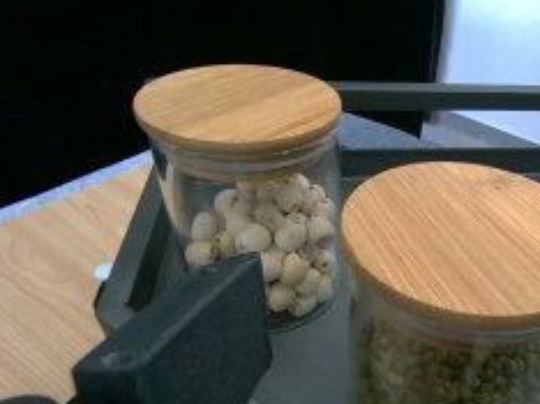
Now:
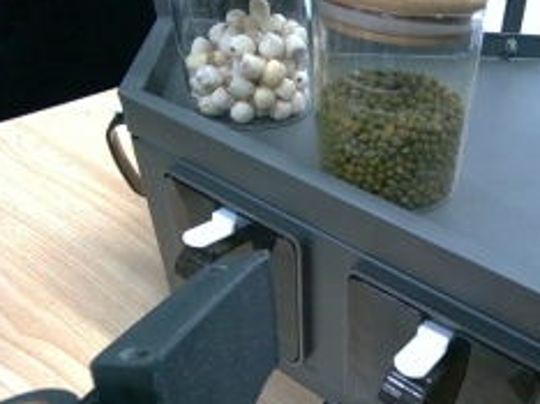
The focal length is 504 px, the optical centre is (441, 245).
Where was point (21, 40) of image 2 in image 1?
[36, 86]
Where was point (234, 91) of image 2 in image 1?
hidden
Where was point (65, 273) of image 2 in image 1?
out of view
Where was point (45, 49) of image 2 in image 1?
[59, 94]
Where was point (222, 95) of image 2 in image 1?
hidden
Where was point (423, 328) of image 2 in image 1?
out of view
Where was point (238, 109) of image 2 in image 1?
hidden
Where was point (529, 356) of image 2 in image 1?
out of view
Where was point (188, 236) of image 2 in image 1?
out of view
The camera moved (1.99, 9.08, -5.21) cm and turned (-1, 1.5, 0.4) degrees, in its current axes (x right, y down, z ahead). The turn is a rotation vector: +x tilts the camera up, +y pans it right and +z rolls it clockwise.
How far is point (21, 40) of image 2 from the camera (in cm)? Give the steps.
Match in image 1: (36, 86)
Lens distortion: too large to triangulate
Depth by eye ≈ 101.0 cm
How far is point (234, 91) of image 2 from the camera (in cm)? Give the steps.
Match in image 1: hidden, so can't triangulate
Depth by eye ≈ 23.9 cm
